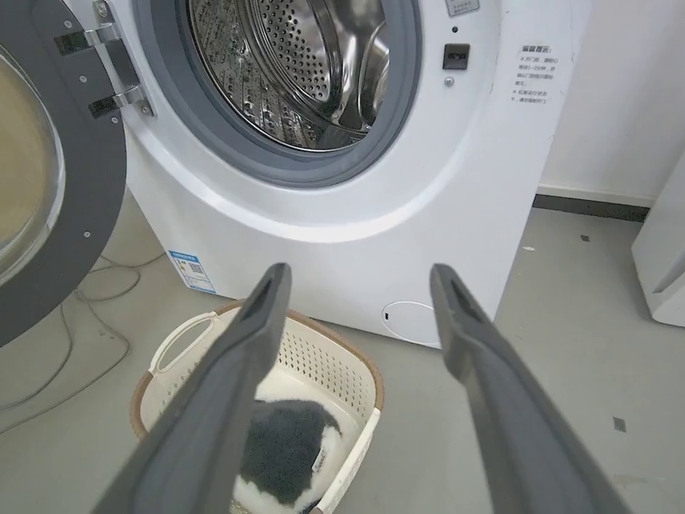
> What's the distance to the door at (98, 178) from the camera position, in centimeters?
Approximately 46.9 centimeters.
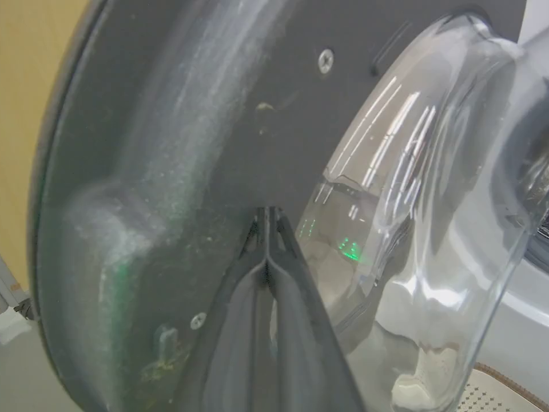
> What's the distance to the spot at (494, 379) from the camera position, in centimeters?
Approximately 44.7 centimeters.
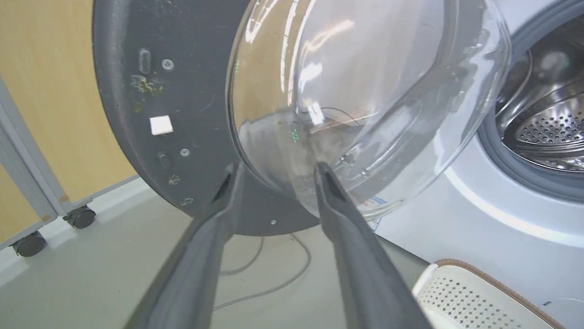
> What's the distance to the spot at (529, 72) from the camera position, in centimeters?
Approximately 36.1 centimeters.
